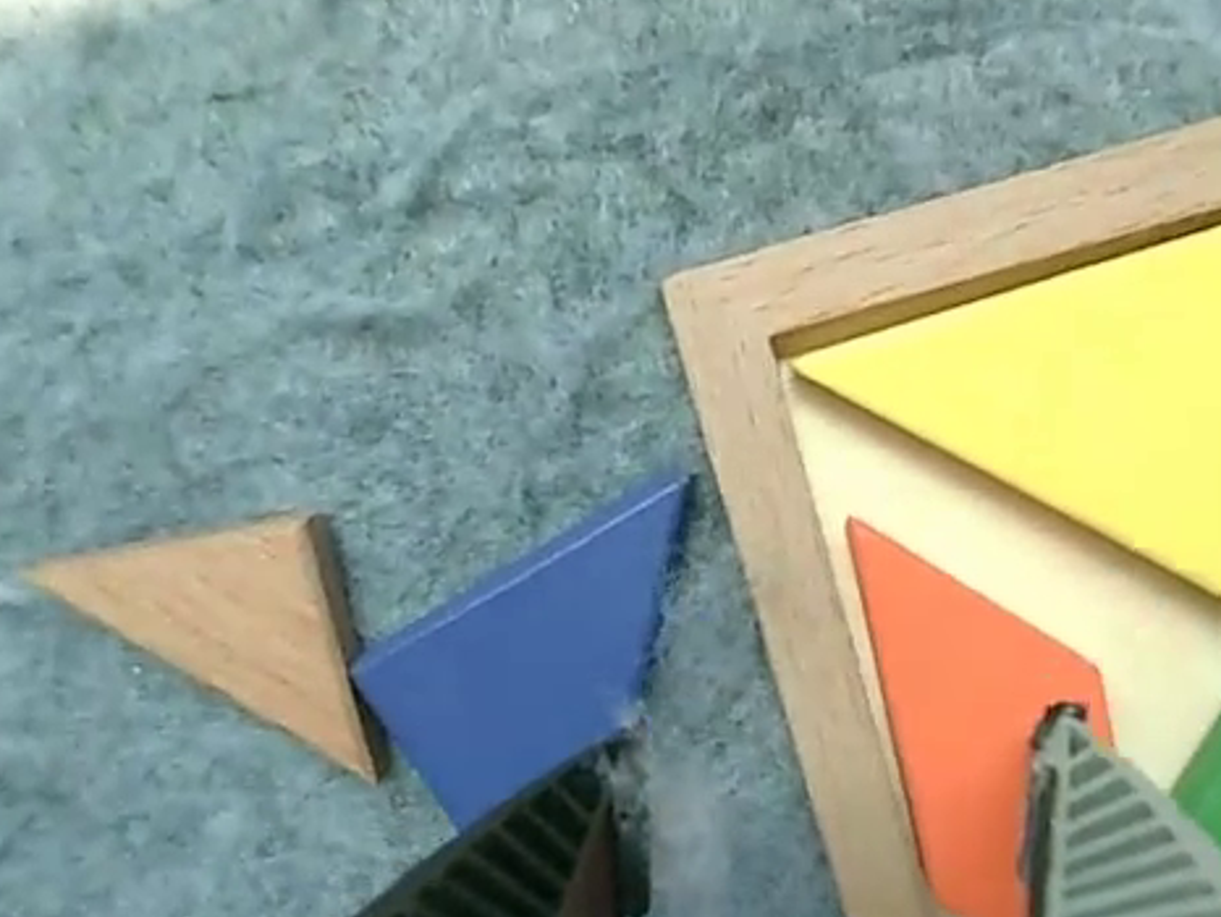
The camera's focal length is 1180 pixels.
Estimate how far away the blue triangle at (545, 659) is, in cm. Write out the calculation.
True span: about 3.7 cm
Opposite edges: (397, 746), (666, 589)
Span in the image = sqrt((666 - 397)^2 + (746 - 589)^2) = 311 px
Depth = focal length * true span / span in the image = 1180 * 3.7 / 311 = 14.0 cm
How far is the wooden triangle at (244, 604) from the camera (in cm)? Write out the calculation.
True span: about 2.3 cm
Opposite edges: (199, 681), (298, 514)
Span in the image = sqrt((298 - 199)^2 + (681 - 514)^2) = 194 px
Depth = focal length * true span / span in the image = 1180 * 2.3 / 194 = 14.0 cm
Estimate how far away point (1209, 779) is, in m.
0.142
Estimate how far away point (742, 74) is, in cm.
13.5
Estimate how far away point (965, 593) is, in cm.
13.7
